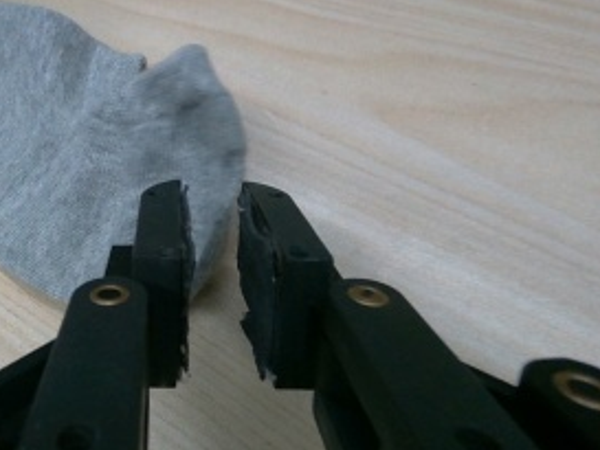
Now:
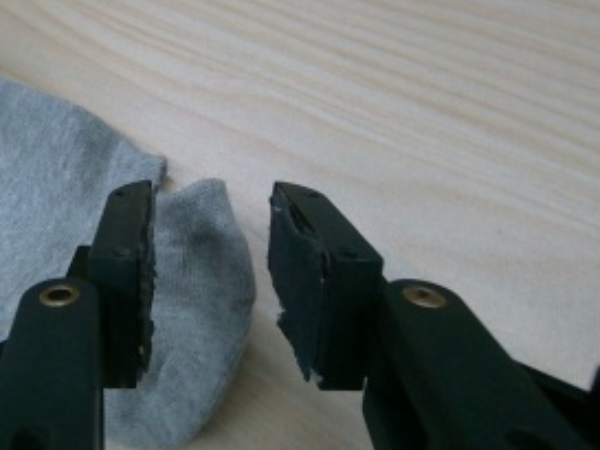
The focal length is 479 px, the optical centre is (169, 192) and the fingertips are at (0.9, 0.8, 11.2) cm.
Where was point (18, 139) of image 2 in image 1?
out of view
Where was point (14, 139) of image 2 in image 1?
out of view
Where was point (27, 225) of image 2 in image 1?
[12, 134]
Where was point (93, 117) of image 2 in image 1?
[68, 21]
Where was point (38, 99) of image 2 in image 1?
[11, 11]
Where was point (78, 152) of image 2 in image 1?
[56, 54]
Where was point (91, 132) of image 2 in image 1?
[67, 36]
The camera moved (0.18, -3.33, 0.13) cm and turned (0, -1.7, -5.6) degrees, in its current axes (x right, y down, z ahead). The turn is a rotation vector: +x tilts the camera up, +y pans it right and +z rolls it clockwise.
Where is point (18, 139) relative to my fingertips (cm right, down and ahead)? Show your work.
Same point in image 1: out of view, so can't triangulate
Estimated depth ≈ 16.8 cm
Right of the camera = (x - centre x) * depth / focal length = (18 - 169) * 16.8 / 479 = -5.3 cm
Down from the camera = (y - centre y) * depth / focal length = (139 - 192) * 16.8 / 479 = -1.9 cm
Offset = (right, down, depth) - fingertips = (-5.3, -1.9, 16.8) - (0.9, 0.8, 11.2) = (-6.2, -2.7, 5.6) cm
Is that point where the fingertips would close? no
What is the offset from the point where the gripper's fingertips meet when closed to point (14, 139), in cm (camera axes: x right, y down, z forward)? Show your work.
Same point in image 1: out of view, so can't triangulate
Estimated depth ≈ 16.8 cm
Right of the camera = (x - centre x) * depth / focal length = (14 - 169) * 16.8 / 479 = -5.4 cm
Down from the camera = (y - centre y) * depth / focal length = (139 - 192) * 16.8 / 479 = -1.9 cm
Offset = (right, down, depth) - fingertips = (-5.4, -1.9, 16.8) - (0.9, 0.8, 11.2) = (-6.3, -2.7, 5.6) cm
Is that point where the fingertips would close? no
